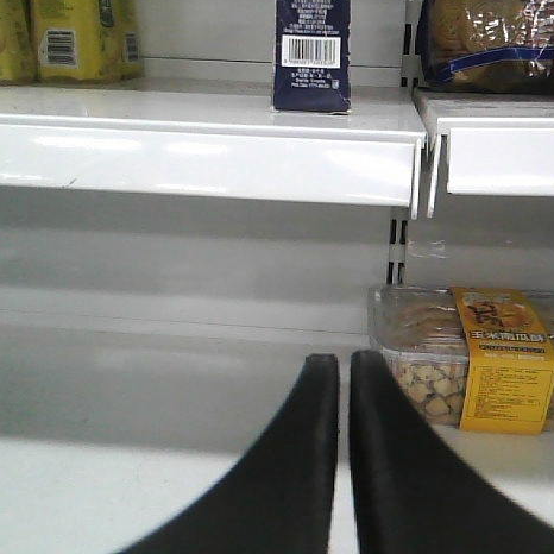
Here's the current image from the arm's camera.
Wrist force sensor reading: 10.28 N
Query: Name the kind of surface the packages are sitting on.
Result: White store shelves
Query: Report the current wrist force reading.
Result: The wrist force sensor reads 10.28 N.
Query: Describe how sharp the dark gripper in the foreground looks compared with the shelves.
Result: The dark gripper looks blurry, while the shelves behind it are fairly sharp.
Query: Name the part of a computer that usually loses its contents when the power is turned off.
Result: RAM
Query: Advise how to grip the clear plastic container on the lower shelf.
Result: Gently, by its sides, without crushing it
Query: side-to-side offset of the point at (312, 50) from fingertips
Result: 13 mm to the left
